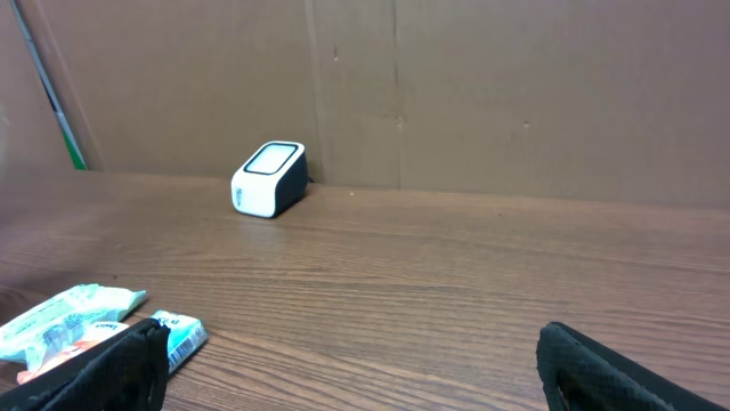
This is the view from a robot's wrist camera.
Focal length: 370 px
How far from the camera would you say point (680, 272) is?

roughly 391 millimeters

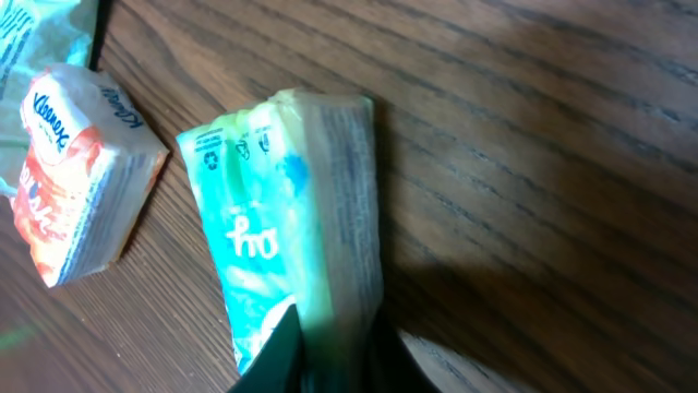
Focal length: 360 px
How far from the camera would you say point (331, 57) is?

roughly 97 millimeters

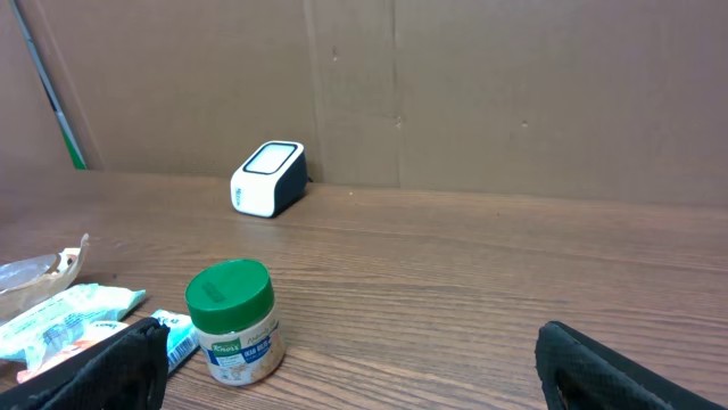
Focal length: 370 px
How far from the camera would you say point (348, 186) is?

roughly 675 millimeters

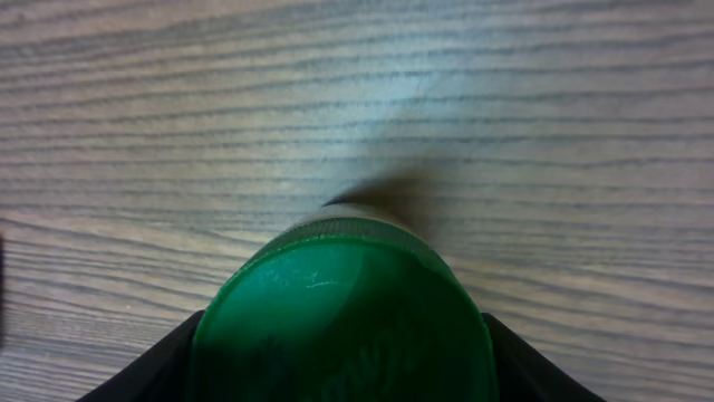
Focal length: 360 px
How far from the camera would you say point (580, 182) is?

roughly 160 millimeters

